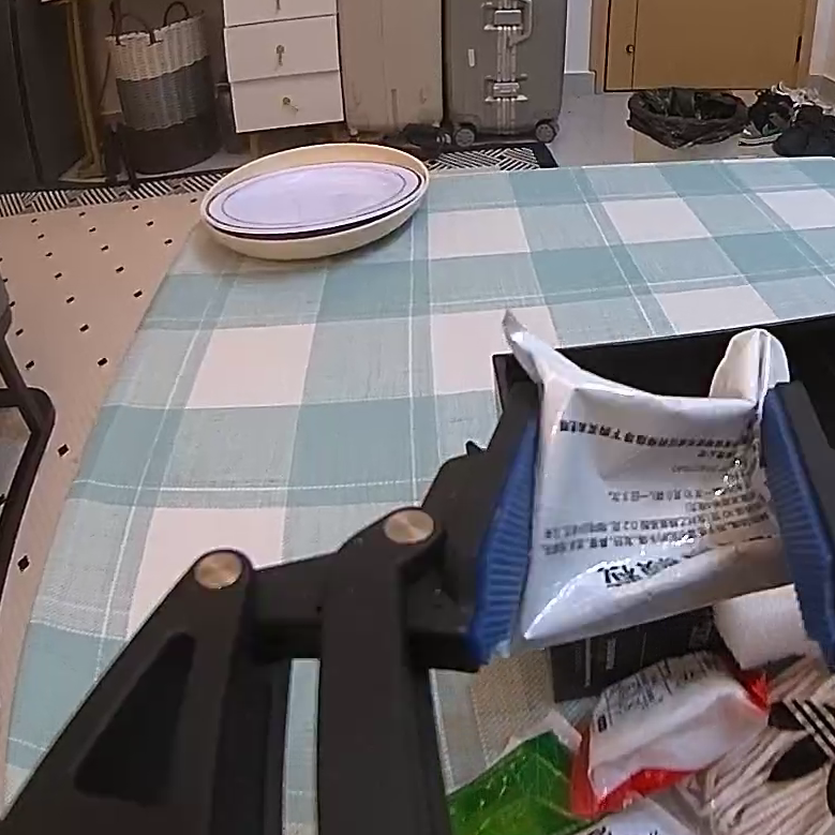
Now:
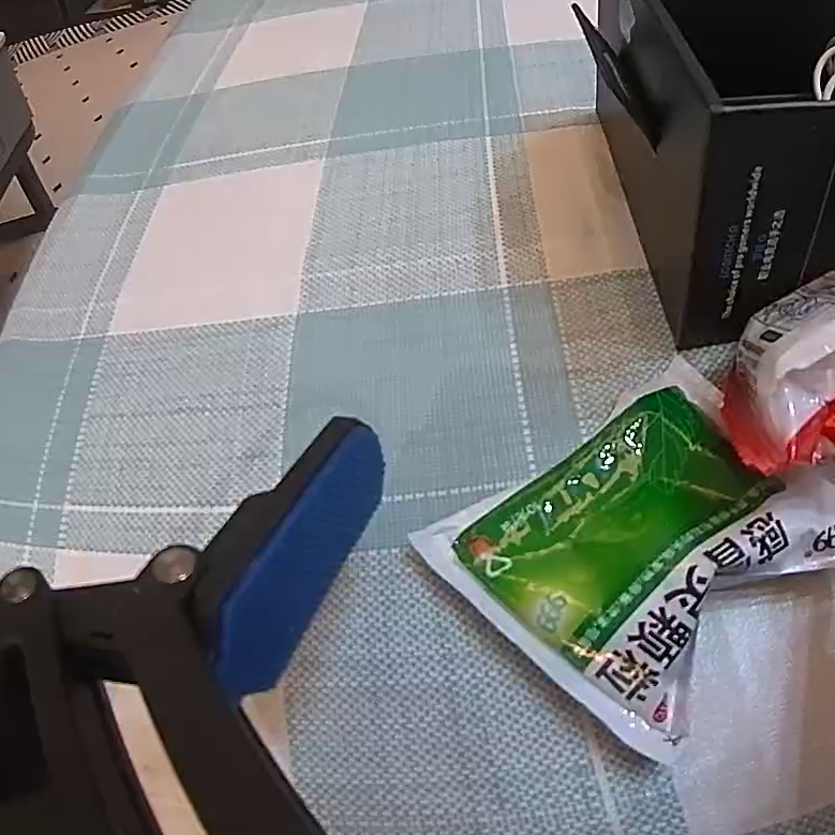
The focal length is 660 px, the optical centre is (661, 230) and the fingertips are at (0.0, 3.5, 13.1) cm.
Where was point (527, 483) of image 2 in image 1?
[447, 792]
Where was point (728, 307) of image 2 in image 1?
[587, 681]
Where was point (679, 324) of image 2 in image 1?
[553, 686]
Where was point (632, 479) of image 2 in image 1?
[515, 797]
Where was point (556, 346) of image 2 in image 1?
[467, 701]
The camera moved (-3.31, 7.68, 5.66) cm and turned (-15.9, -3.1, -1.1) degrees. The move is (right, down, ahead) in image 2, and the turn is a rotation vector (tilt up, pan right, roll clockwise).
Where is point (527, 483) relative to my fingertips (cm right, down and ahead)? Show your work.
In image 1: (447, 792)
Lens distortion: too large to triangulate
Depth by eye ≈ 14.0 cm
Right of the camera ≈ -3.0 cm
Down from the camera ≈ 5.7 cm
Offset = (right, down, depth) - fingertips = (-3.0, 5.7, 14.0) - (0.0, 3.5, 13.1) = (-3.0, 2.2, 0.9) cm
Would closing now pinch that exact spot? no
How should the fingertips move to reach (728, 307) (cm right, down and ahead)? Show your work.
In image 1: (587, 681)
Lens distortion: too large to triangulate
Depth by eye ≈ 16.4 cm
Right of the camera = (x - centre x) * depth / focal length = (728 - 661) * 16.4 / 660 = 1.7 cm
Down from the camera = (y - centre y) * depth / focal length = (307 - 230) * 16.4 / 660 = 1.9 cm
Offset = (right, down, depth) - fingertips = (1.7, 1.9, 16.4) - (0.0, 3.5, 13.1) = (1.7, -1.6, 3.3) cm
Would closing now pinch that exact spot? no
